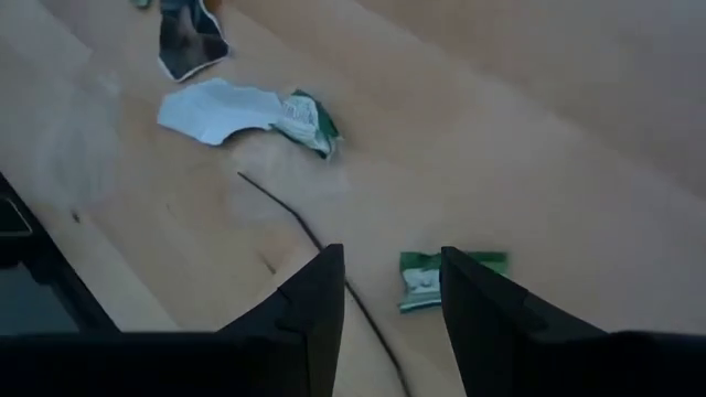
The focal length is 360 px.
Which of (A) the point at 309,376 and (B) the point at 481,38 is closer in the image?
(A) the point at 309,376

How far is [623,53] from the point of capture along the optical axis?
0.171m

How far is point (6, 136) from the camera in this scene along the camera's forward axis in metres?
0.283

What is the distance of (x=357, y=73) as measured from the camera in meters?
0.208

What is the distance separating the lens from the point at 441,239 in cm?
18.0

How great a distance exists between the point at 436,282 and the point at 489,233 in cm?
3.6

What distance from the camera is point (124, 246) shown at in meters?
0.233

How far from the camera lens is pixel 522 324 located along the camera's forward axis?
0.061m

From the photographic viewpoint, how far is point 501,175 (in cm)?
17.8

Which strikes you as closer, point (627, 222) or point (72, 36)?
point (627, 222)

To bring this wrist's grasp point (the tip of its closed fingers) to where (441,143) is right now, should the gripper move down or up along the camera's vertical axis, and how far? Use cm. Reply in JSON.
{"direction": "up", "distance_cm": 4.8}

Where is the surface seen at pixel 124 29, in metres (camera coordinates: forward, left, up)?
(0.268, 0.175, 0.129)

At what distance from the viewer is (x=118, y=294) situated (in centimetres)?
22.8

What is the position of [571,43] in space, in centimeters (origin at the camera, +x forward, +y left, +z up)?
(17.9, -10.8, 7.9)

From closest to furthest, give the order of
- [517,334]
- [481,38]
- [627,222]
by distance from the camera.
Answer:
[517,334], [627,222], [481,38]

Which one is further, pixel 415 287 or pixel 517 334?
pixel 415 287

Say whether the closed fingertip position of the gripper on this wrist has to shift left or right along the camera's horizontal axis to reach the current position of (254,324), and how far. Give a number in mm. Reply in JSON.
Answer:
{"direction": "left", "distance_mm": 28}

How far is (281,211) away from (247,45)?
114mm

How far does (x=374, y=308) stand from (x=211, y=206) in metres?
0.117

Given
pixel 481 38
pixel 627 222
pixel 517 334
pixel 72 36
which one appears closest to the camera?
pixel 517 334

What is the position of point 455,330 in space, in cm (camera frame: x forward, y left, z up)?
(9.0, -2.5, -3.3)

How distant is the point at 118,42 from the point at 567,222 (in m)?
0.322

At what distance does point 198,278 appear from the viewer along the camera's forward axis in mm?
214

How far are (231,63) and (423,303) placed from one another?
0.191 meters

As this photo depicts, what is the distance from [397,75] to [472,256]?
0.349ft

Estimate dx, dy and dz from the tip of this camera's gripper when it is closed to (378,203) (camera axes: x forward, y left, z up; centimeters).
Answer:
(8.3, -0.1, 1.7)

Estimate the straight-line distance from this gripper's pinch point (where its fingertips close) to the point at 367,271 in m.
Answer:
0.081
